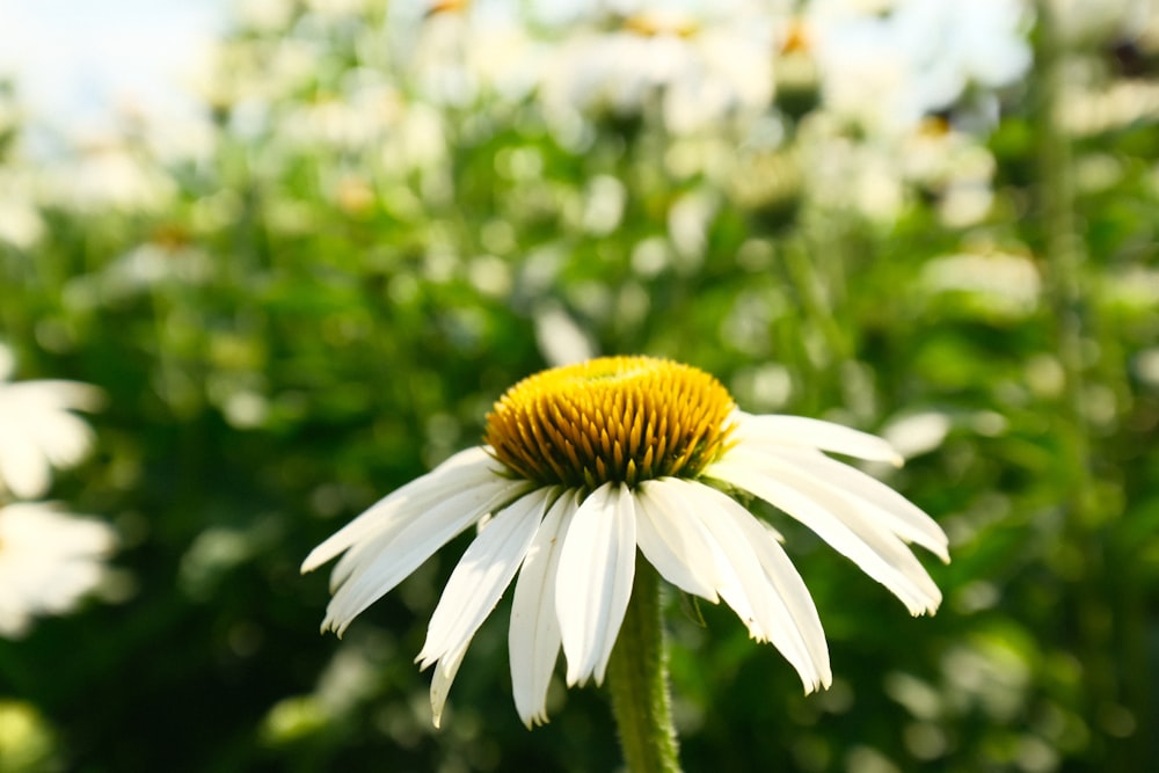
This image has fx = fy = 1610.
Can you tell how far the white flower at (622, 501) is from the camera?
Roughly 21.3 centimetres from the viewpoint.
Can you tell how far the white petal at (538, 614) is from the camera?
Roughly 20.0 centimetres from the viewpoint.
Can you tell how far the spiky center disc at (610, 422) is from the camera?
Roughly 22.3 centimetres from the viewpoint.
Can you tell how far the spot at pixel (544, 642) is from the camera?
Roughly 19.7 centimetres from the viewpoint.
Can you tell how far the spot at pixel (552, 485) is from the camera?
Roughly 22.9 centimetres from the viewpoint.
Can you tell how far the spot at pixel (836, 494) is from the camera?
Roughly 21.7 centimetres from the viewpoint.
